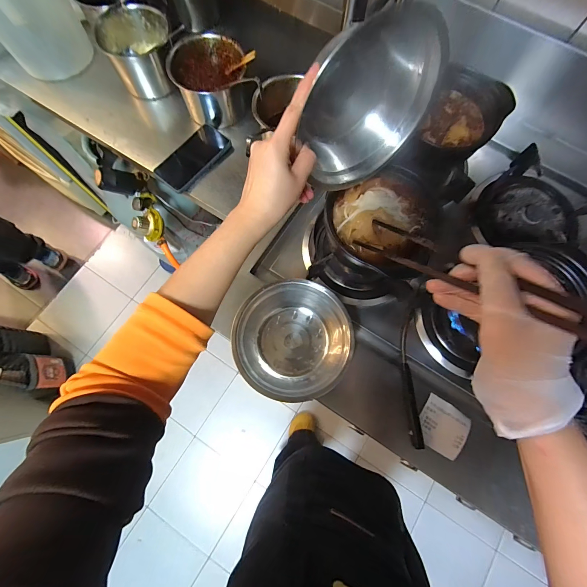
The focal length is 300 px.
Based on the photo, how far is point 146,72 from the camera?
652mm

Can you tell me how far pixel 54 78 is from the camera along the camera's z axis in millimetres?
682

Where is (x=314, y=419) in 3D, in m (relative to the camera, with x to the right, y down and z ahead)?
(0.081, 0.497, 1.171)

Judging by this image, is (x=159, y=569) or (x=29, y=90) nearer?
(x=29, y=90)

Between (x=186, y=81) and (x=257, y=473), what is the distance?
128.2cm

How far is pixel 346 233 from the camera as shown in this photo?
17.61 inches

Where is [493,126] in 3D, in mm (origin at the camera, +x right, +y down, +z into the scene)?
(342, -284, 508)

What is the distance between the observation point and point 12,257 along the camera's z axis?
123.3 cm

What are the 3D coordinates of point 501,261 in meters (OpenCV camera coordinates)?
(0.158, -0.024, 0.226)

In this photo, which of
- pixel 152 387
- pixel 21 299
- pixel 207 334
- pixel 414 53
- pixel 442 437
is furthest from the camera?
pixel 21 299

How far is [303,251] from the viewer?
57.9 cm

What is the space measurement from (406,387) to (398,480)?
919 millimetres

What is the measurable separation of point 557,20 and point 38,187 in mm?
1946

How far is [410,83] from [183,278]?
355 millimetres

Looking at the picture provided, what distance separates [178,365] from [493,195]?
0.664 metres

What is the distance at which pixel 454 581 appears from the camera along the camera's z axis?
1044 millimetres

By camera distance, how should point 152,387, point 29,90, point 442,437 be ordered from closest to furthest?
point 152,387, point 442,437, point 29,90

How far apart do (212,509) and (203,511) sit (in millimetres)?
33

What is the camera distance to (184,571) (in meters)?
1.085

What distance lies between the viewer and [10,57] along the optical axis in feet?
2.242

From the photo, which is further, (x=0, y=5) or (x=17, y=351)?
(x=17, y=351)

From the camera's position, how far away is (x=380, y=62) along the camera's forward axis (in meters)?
0.351

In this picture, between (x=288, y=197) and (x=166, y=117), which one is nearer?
(x=288, y=197)
